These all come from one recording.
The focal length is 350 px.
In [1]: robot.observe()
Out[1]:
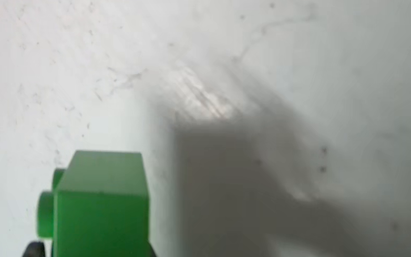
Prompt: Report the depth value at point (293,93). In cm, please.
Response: 8.8

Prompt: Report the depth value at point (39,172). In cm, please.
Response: 15.6

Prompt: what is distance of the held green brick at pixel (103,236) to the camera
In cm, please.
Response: 8.0

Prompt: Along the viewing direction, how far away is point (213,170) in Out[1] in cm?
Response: 10.5

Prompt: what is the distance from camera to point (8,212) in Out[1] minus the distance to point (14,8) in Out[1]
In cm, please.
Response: 3.5

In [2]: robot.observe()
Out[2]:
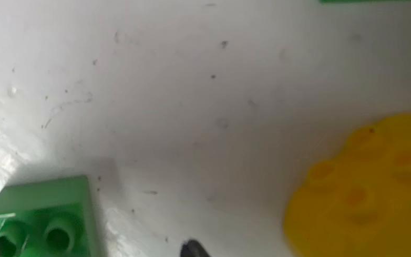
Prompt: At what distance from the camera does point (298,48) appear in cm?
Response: 12.7

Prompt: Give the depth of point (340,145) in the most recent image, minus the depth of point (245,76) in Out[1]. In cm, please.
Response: 4.6

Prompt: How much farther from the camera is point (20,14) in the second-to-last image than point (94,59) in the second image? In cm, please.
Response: 3.3

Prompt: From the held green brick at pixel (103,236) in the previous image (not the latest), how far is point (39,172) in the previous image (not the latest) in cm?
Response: 9.3

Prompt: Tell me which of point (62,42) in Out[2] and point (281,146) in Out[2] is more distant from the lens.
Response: point (281,146) in Out[2]

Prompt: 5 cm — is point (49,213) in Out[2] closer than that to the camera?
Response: nope

